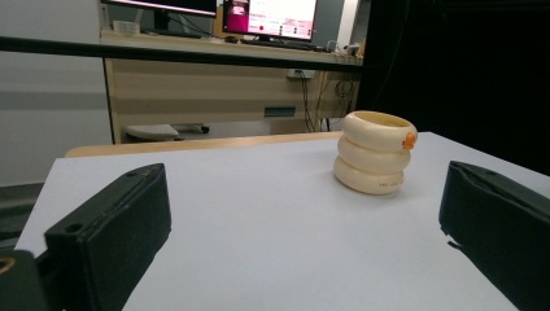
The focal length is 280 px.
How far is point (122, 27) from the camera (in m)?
1.20
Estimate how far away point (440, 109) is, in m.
1.17
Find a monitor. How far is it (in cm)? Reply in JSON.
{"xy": [270, 20], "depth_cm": 175.6}
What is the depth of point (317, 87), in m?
1.74
